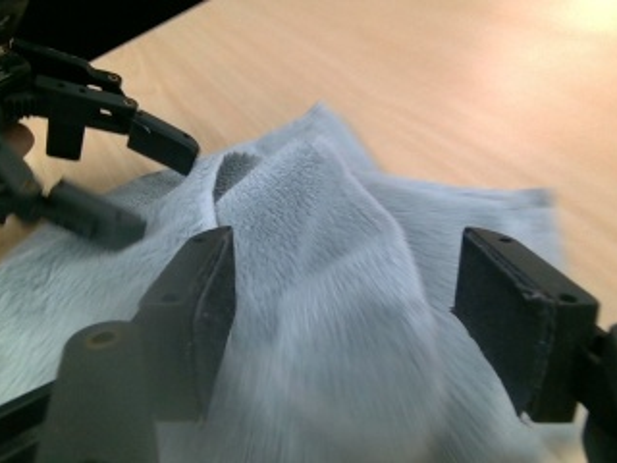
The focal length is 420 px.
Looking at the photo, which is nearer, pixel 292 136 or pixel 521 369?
pixel 521 369

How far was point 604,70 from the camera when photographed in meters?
0.258

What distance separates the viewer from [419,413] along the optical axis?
15.7 cm

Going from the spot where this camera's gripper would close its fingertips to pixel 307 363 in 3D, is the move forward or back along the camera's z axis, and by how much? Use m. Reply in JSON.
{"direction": "forward", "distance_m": 0.064}

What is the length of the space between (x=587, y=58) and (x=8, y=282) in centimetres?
38.0

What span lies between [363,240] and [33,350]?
178 millimetres

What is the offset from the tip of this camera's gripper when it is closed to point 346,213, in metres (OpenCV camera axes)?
(0.010, -0.016, 0.098)

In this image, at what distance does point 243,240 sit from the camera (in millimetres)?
217

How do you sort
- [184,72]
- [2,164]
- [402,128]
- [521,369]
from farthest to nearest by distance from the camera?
1. [184,72]
2. [402,128]
3. [2,164]
4. [521,369]

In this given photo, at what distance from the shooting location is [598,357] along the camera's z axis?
0.224 ft

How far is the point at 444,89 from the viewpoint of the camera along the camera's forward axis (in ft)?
0.910

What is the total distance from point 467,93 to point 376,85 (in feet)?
0.201

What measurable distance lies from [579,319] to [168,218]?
0.213 m

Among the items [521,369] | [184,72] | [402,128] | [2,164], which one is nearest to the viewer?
[521,369]

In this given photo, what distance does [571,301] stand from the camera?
7.1 centimetres

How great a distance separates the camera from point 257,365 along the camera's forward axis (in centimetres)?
18.2

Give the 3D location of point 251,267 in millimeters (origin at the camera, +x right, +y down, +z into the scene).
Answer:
(-28, 18, 209)

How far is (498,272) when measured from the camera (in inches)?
3.34

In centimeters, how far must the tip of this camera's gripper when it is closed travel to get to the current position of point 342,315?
7.5

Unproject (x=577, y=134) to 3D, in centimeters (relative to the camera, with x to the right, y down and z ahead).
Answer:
(15.1, -5.5, 23.3)

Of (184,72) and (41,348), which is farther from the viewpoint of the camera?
(184,72)

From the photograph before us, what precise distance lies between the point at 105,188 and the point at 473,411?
0.870 ft

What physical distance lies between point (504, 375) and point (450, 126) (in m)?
0.202

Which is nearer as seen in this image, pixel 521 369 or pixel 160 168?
pixel 521 369

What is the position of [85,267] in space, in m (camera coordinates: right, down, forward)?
(-0.126, 0.020, 0.237)

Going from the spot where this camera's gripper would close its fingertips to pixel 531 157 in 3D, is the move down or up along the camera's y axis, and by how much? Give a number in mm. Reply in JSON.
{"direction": "up", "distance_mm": 47}

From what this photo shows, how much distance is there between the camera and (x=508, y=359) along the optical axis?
0.082m
